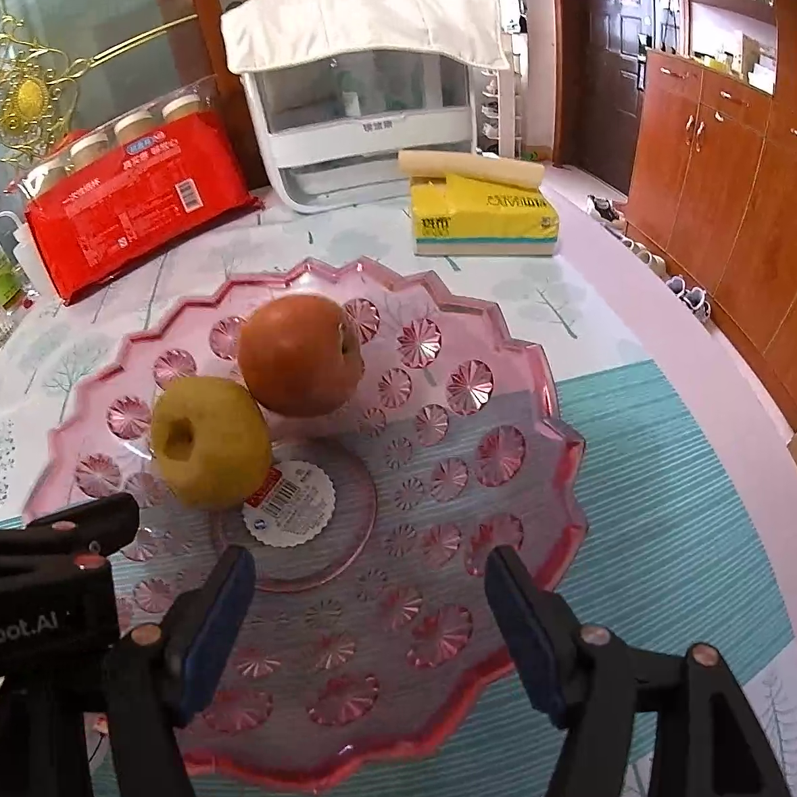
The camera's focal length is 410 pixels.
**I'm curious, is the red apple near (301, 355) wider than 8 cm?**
no

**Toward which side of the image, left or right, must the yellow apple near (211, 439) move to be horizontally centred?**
right

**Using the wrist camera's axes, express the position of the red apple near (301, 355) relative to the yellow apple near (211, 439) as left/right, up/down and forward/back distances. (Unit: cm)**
right by 3.9 cm; up by 4.0 cm; forward by 1.5 cm

